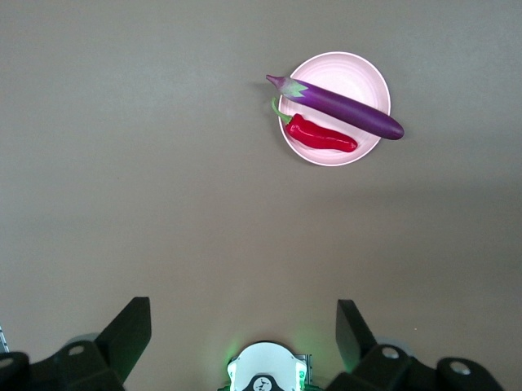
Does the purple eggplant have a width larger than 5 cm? No
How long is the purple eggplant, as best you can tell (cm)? 25.1 cm
